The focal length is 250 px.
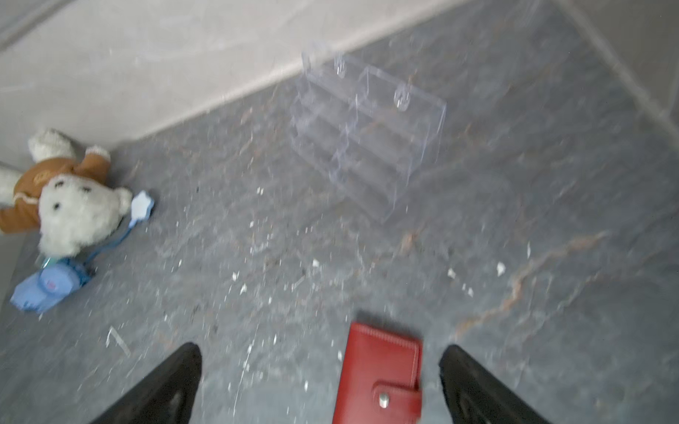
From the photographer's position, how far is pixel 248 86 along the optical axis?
488mm

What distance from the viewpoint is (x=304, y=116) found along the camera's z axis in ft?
1.369

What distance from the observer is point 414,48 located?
1.332ft

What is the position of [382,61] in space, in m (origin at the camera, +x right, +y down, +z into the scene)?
(0.068, -0.230, 0.414)

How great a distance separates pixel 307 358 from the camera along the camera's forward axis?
29.3cm

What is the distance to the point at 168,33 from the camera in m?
0.393

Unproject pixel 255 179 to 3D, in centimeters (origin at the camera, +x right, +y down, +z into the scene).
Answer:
(-14.0, -5.0, 40.1)

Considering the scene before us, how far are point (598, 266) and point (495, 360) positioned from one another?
13.0cm

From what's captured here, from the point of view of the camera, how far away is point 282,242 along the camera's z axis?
35.1cm

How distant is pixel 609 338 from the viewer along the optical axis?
0.780 feet

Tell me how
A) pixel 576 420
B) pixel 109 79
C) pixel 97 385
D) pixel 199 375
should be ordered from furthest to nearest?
pixel 109 79
pixel 97 385
pixel 576 420
pixel 199 375

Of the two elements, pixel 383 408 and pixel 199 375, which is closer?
pixel 199 375

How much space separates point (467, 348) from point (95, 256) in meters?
0.626

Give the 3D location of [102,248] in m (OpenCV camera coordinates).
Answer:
(-0.450, 0.065, 0.439)

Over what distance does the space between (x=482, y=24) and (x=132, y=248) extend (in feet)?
2.200

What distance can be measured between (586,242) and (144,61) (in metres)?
0.676

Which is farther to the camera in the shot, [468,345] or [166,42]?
[166,42]

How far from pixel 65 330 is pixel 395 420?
1.855 feet

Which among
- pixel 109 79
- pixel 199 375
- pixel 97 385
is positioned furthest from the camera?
pixel 109 79

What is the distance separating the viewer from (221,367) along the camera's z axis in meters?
0.313

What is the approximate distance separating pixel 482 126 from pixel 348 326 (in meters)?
0.291

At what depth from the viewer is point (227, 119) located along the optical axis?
47.0 centimetres

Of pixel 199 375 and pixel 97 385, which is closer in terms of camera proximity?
pixel 199 375
